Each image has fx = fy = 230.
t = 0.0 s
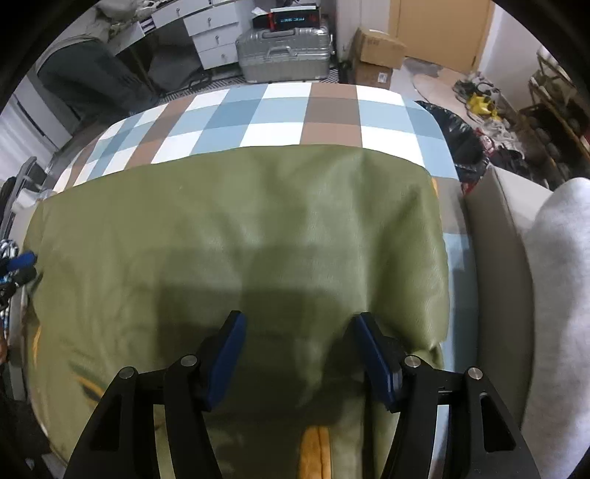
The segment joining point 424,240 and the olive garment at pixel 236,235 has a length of 11.5 cm.
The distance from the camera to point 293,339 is 11.8 cm.
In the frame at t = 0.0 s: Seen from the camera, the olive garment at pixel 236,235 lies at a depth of 14.0 cm.
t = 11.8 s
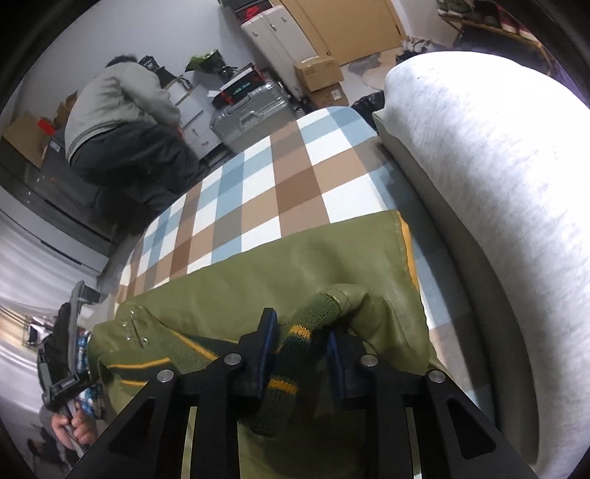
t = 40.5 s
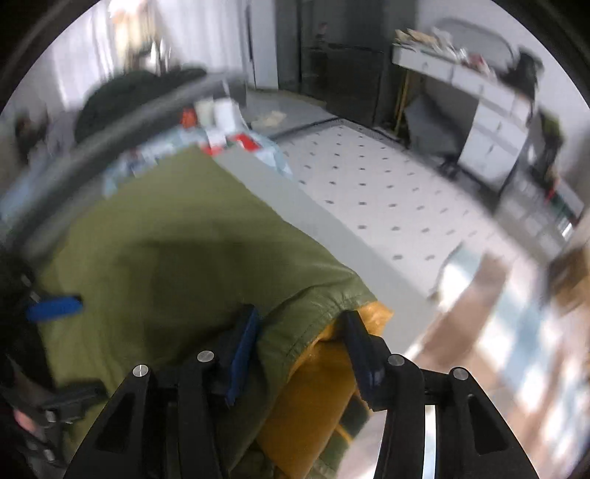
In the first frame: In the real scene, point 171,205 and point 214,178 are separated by 4.0 cm, point to point.
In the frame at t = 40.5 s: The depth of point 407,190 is 101.9 cm.
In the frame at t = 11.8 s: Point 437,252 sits 15.5 cm from the camera.
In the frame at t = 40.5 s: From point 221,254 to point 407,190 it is 111.0 cm.
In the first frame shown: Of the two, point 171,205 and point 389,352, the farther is point 171,205.
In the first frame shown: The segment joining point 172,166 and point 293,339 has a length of 17.6 cm.
